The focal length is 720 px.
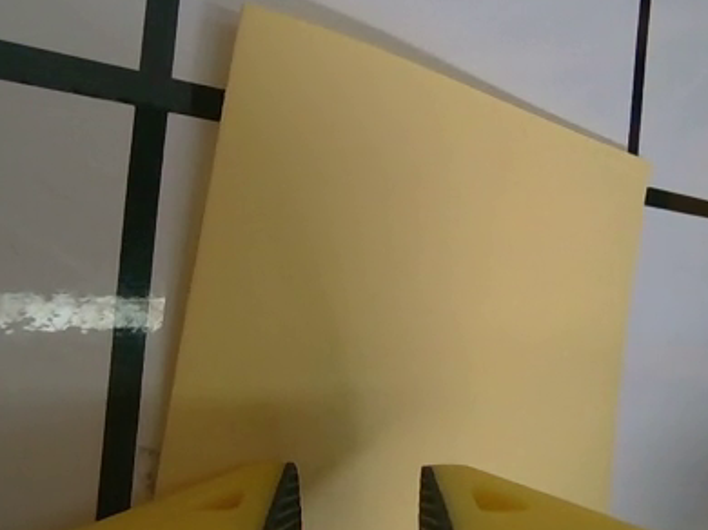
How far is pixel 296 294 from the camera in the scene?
9.6 centimetres

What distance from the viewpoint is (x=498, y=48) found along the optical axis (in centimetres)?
11.7

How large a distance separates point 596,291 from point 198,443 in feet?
0.276

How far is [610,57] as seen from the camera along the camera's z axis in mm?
136

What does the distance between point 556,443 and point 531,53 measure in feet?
0.233

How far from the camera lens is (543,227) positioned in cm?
12.7

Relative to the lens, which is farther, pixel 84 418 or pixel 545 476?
pixel 545 476

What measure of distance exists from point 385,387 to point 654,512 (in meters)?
0.088

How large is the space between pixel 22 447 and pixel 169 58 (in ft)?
0.151

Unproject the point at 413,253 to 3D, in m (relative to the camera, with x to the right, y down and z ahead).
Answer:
(0.009, -0.002, 0.109)

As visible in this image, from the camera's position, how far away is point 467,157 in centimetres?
11.4

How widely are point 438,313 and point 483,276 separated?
0.011 meters

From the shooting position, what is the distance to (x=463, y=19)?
4.38 inches

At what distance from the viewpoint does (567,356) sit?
13.5cm

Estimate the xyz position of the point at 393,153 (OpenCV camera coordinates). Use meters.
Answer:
(0.006, -0.016, 0.104)

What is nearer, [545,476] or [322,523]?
[322,523]

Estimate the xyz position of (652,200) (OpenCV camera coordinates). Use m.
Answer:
(0.062, -0.013, 0.149)

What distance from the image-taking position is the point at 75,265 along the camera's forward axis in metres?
0.078

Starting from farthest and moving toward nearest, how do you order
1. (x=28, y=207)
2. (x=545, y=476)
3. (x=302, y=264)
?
1. (x=545, y=476)
2. (x=302, y=264)
3. (x=28, y=207)

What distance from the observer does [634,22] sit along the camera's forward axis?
0.140 meters

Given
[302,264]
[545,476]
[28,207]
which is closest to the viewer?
[28,207]

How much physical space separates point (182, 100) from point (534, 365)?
0.079 metres

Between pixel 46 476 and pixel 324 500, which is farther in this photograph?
pixel 324 500
